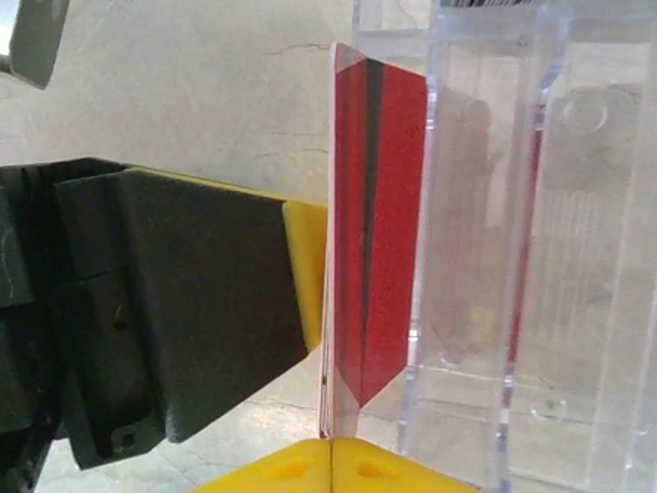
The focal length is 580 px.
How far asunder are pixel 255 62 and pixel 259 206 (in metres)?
0.083

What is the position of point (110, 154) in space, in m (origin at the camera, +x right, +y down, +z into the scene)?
(-0.083, -0.035, 0.219)

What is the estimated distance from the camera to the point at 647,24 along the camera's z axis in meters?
0.146

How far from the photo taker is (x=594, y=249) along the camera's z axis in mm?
159

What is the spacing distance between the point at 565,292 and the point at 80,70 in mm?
187

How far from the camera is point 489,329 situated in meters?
0.173

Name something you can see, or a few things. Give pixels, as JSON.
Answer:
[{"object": "red card", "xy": [373, 222]}]

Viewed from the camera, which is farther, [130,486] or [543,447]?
[130,486]

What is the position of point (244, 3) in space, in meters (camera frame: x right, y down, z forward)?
(-0.027, -0.078, 0.188)

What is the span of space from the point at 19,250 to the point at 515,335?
0.435 ft

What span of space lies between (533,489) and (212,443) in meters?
0.116

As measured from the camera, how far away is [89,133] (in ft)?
0.725

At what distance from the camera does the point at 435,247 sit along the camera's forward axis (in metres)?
0.176

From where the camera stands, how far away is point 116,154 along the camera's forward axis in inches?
8.57

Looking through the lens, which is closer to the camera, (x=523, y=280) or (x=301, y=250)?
(x=301, y=250)

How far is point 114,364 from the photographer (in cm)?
12.6

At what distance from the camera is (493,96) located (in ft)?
0.534

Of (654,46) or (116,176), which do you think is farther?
(654,46)
